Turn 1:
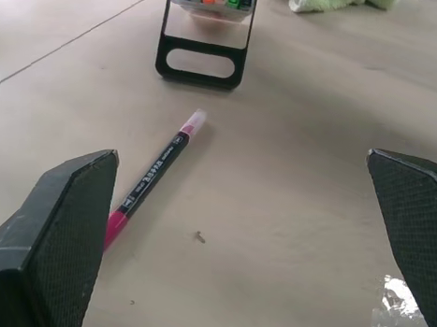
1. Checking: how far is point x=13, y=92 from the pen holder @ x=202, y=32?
around 0.187 m
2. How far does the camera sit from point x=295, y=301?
around 0.193 m
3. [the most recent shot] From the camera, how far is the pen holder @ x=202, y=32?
around 0.368 m
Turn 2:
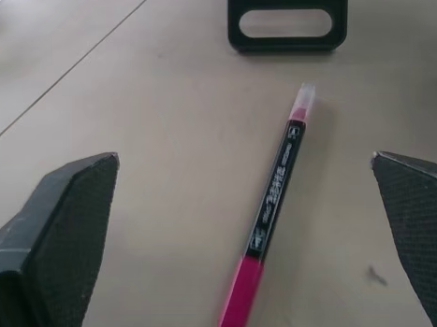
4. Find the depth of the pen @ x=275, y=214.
around 0.154 m
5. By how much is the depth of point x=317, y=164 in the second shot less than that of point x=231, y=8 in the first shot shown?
0.123 m
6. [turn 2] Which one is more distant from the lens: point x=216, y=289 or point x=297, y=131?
point x=297, y=131
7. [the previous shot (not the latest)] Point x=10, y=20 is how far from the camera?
around 0.329 m
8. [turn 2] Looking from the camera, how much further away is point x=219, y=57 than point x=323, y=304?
around 0.098 m
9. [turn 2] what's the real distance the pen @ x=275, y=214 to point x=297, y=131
around 0.048 m
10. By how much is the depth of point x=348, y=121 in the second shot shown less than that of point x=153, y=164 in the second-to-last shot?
0.050 m
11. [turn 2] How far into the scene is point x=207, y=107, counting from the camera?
around 0.195 m
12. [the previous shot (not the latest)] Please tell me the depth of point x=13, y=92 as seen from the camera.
around 0.265 m
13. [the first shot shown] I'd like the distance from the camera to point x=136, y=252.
around 0.198 m
